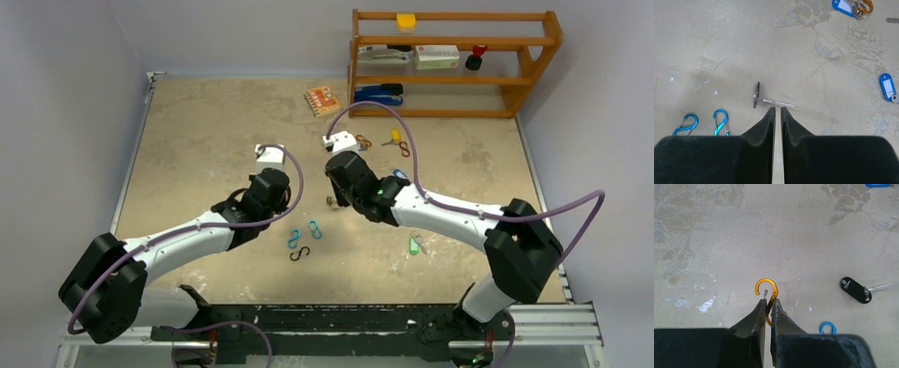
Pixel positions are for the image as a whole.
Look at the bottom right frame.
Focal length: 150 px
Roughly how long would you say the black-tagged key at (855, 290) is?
around 5.6 centimeters
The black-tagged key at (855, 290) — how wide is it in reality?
around 2.2 centimeters
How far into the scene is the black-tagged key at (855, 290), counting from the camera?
around 22.8 centimeters
